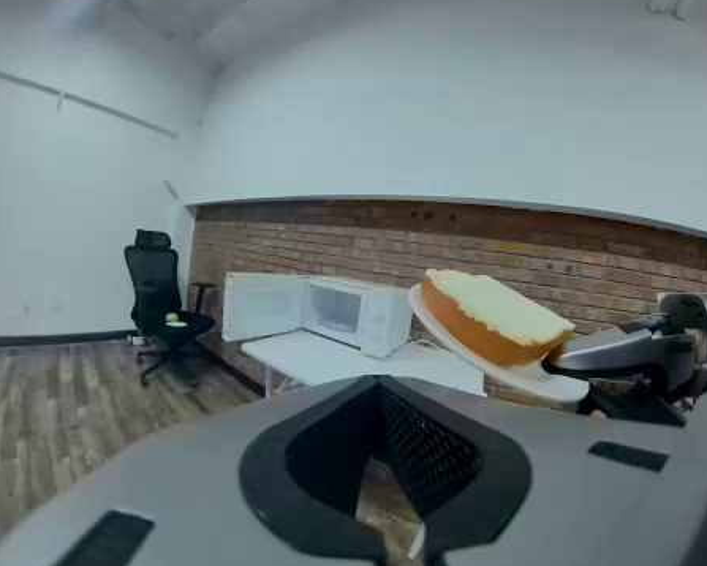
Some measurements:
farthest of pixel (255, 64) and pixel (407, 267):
pixel (255, 64)
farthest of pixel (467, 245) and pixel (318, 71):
pixel (318, 71)
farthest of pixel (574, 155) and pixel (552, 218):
pixel (552, 218)
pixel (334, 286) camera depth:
102.3 centimeters
